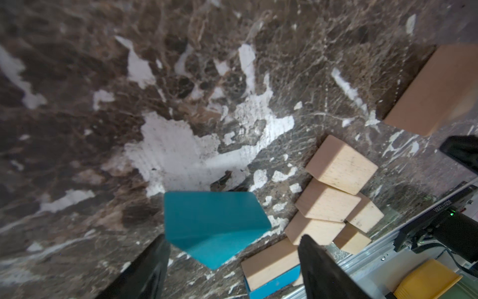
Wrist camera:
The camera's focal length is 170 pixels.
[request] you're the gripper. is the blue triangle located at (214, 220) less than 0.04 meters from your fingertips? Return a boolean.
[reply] True
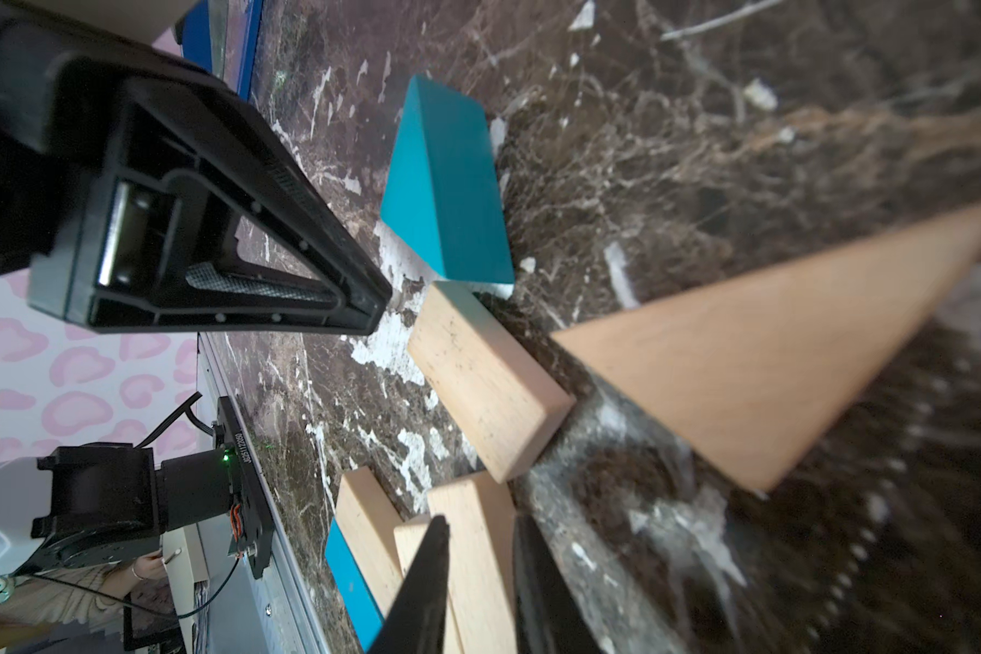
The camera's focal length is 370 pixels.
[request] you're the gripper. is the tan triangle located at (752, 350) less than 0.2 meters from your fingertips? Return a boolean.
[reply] True
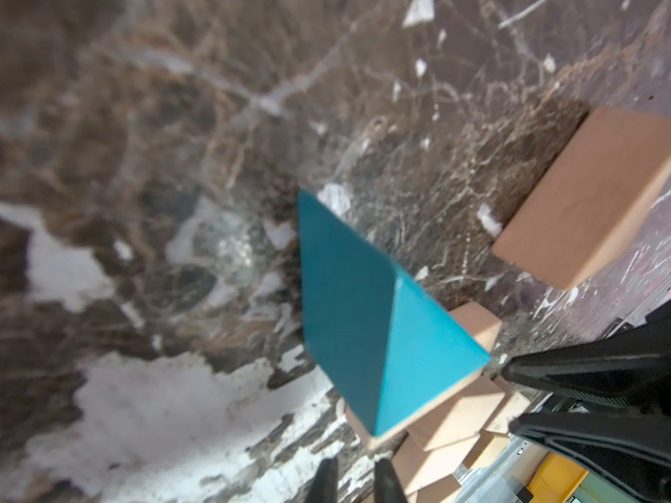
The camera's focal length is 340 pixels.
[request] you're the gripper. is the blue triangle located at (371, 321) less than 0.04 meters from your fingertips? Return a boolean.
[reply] False
